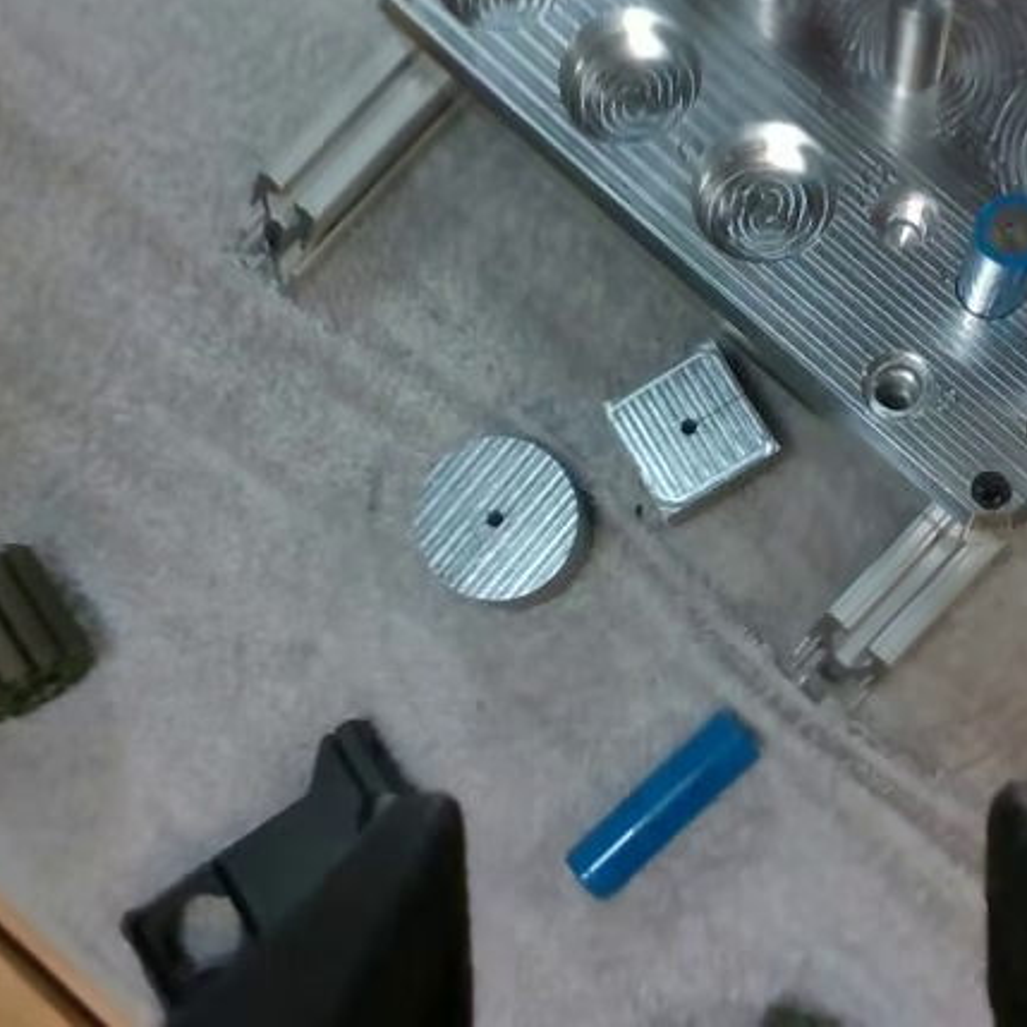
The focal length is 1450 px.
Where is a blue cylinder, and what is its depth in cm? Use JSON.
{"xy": [712, 762], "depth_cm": 42.7}
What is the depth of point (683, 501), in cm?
42.4
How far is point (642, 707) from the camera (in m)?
0.446
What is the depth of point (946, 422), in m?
0.391
